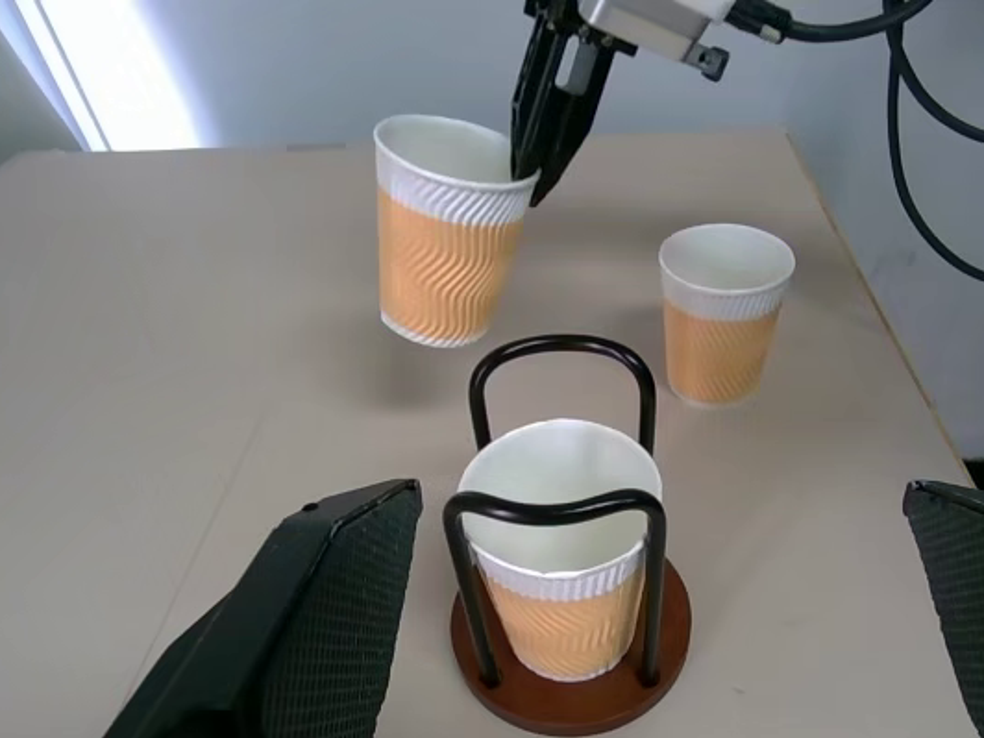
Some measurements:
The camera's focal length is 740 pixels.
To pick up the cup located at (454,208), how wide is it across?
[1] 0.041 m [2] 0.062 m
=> [2] 0.062 m
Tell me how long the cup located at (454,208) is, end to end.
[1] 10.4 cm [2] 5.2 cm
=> [1] 10.4 cm
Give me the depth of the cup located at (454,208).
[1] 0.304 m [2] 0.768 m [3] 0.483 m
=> [1] 0.304 m
